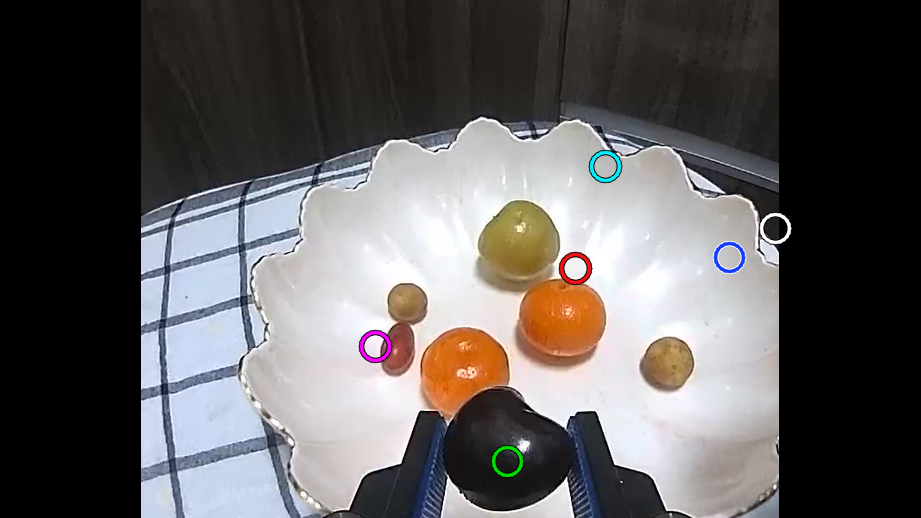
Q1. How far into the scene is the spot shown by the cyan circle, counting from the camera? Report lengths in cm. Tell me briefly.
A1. Roughly 33.4 cm from the viewpoint.

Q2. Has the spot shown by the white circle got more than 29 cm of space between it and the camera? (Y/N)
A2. Y

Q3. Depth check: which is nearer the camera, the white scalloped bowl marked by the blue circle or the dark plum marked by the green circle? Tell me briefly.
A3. The dark plum, it seems.

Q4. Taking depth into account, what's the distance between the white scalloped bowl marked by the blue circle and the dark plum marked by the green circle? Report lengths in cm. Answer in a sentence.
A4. They're about 23.7 cm apart.

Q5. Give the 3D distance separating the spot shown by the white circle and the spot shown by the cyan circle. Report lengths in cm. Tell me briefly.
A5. About 37.4 cm, straight-line.

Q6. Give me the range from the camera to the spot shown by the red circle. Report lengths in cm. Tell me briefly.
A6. 33.6 cm, roughly.

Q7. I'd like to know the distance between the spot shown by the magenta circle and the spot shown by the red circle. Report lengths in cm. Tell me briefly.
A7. Roughly 13.6 cm in a straight line.

